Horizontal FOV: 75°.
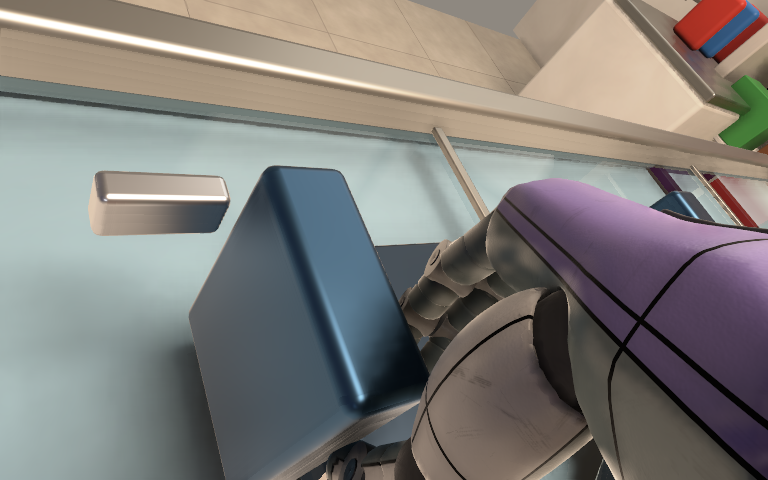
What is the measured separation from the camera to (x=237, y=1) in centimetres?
190.6

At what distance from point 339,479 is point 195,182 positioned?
0.334 ft

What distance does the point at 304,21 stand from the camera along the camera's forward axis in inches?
81.85

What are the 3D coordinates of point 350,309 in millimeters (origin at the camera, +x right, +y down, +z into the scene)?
(-9, 19, 133)

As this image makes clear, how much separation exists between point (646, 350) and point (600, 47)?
7.256 feet

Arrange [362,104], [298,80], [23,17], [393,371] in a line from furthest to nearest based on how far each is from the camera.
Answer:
1. [362,104]
2. [298,80]
3. [23,17]
4. [393,371]

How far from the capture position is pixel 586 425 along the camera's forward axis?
8.4cm

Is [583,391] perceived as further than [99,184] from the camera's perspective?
No

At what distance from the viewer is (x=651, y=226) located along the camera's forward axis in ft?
0.269

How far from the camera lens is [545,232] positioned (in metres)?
0.102

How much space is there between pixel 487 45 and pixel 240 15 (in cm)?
169.6

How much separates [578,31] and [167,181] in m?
2.228

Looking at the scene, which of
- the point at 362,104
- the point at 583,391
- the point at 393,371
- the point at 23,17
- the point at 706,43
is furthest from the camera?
the point at 706,43

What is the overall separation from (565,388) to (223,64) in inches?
11.08

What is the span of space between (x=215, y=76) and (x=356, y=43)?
204.9 centimetres

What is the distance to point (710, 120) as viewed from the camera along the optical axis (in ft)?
6.009

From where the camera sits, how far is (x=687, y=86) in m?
1.735

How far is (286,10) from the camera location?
80.90 inches

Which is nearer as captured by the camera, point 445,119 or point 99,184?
point 99,184

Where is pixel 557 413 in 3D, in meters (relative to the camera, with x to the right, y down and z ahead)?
(0.029, 0.029, 0.083)

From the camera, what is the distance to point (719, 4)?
72.59 inches

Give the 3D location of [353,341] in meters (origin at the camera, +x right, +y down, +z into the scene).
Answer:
(-0.008, 0.026, 0.128)
